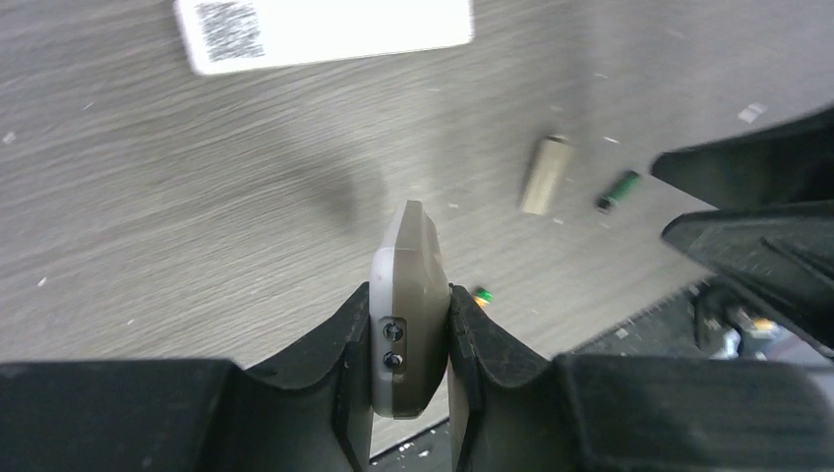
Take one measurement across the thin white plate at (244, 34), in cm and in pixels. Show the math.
Actual span ~ 15.1 cm
Edge pixels: (183, 37), (471, 37)
Span in pixels = 471 - 183 = 288 px
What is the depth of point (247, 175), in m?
0.242
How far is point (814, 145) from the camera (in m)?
0.206
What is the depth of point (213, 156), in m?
0.233
